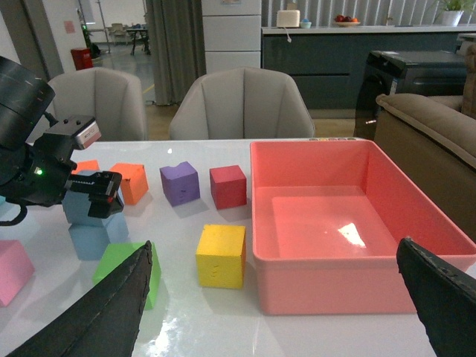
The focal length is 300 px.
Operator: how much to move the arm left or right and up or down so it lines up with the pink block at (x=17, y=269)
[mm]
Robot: left 313 mm, down 237 mm
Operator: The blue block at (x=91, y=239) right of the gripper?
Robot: no
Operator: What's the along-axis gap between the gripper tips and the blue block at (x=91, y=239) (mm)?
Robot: 258 mm
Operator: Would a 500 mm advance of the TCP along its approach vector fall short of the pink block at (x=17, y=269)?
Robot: no
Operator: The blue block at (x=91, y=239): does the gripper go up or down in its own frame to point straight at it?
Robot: down
